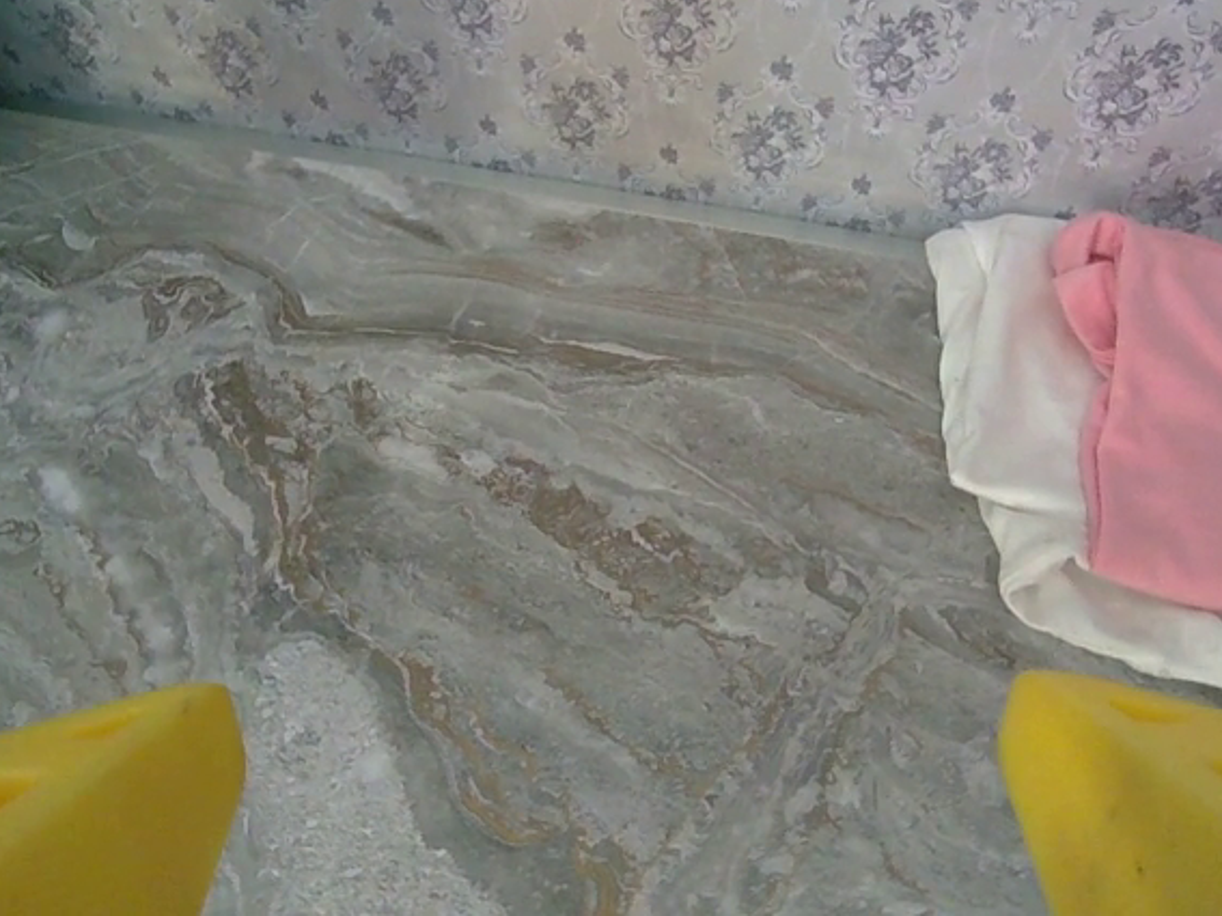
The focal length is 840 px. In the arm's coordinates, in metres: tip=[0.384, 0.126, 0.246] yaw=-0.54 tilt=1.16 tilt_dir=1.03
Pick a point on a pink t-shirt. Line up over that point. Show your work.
Pink t-shirt: pixel (1203, 421)
Where the gripper would land: below the picture
Gap right in the picture ≈ 0.260 m
Gap up in the picture ≈ 0.197 m
Picture right, in the arm's axes = (cos(yaw), sin(yaw)) = (cos(-0.54), sin(-0.54)) = (0.858, -0.514)
Picture up, in the arm's axes = (-sin(yaw), cos(yaw)) = (0.514, 0.858)
Move = gap right * picture right + gap up * picture up = 0.260 * (0.858, -0.514) + 0.197 * (0.514, 0.858) = (0.324, 0.035) m
Goal = tip + move = (0.384, 0.126) + (0.324, 0.035) = (0.708, 0.161) m
Length of the move = sqrt(0.324^2 + 0.035^2) = 0.326 m
Lined up before moving (within 0.02 m)? 0.326 >= 0.02, so no
